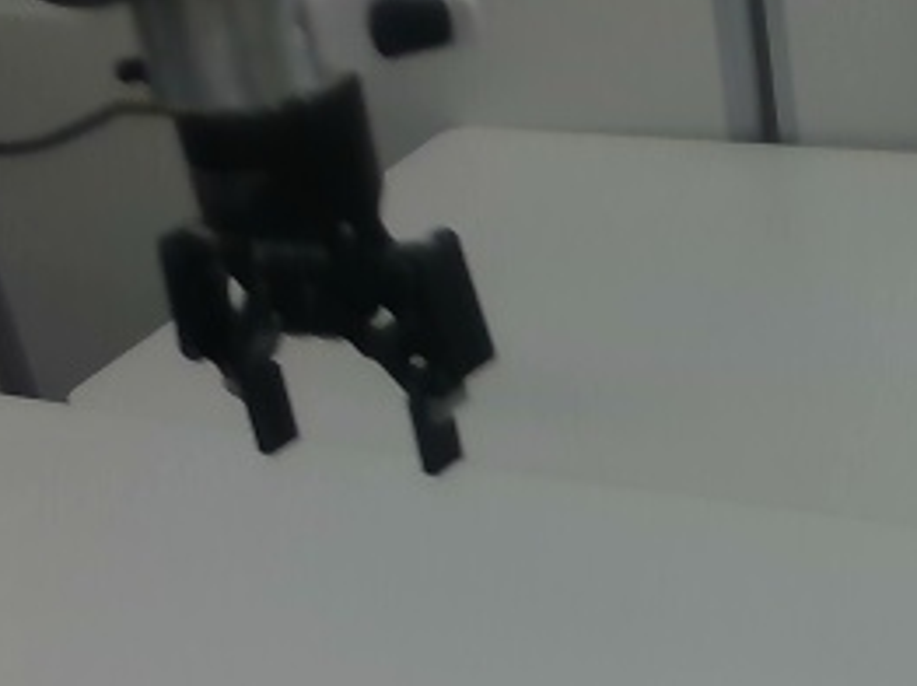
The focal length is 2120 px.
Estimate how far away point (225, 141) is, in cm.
81.8
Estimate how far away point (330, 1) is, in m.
0.80
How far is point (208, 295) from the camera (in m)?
0.92
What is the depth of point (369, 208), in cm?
85.1
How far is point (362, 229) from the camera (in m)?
0.85
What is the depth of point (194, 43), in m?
0.79
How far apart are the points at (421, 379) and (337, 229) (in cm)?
6.8
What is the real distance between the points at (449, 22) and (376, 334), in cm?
12.7
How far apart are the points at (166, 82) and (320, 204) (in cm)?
7.3
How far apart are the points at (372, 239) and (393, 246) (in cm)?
1.0
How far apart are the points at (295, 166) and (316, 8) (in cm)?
6.1
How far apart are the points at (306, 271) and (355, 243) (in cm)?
3.1
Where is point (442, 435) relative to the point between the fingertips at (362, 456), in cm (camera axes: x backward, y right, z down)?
4.0, 4.0, -0.6
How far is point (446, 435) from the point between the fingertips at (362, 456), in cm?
5.9
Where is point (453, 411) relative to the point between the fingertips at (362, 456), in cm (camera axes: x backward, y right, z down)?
4.0, 4.4, -1.6
